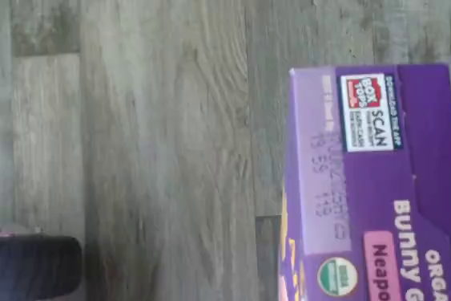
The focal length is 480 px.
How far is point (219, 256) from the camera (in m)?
0.538
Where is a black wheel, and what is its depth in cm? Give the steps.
Pixel: (40, 265)
Edges: (39, 235), (41, 299)
Apparent span = sqrt((41 - 39)^2 + (299 - 235)^2) = 64 px
Actual span ≈ 5.6 cm
Distance from the camera = focal length * actual span / apparent span = 480 * 5.6 / 64 = 42.0 cm
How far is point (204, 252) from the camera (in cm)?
53.9
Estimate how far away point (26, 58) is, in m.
0.570
